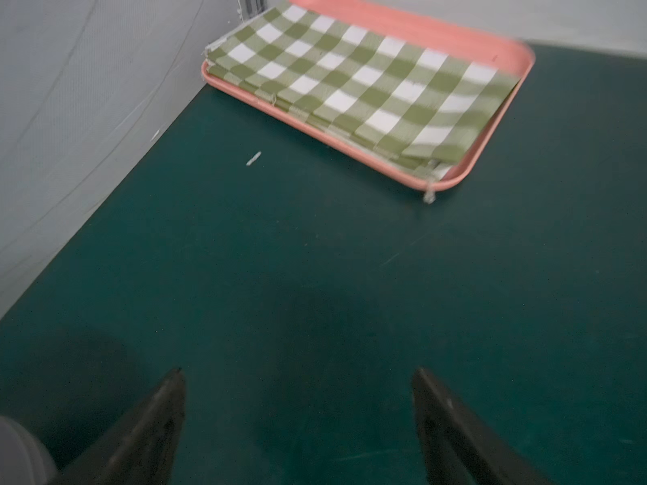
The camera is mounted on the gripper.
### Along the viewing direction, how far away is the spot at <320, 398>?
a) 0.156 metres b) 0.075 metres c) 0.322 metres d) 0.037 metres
a) 0.156 metres

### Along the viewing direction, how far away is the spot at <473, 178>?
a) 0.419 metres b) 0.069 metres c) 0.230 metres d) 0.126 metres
c) 0.230 metres

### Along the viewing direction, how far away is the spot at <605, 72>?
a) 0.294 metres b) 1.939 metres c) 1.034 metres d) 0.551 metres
a) 0.294 metres

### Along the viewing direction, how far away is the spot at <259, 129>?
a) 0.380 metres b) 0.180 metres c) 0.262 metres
c) 0.262 metres

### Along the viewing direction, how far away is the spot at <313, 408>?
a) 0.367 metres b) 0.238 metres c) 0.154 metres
c) 0.154 metres

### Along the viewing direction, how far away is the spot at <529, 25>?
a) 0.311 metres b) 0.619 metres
a) 0.311 metres

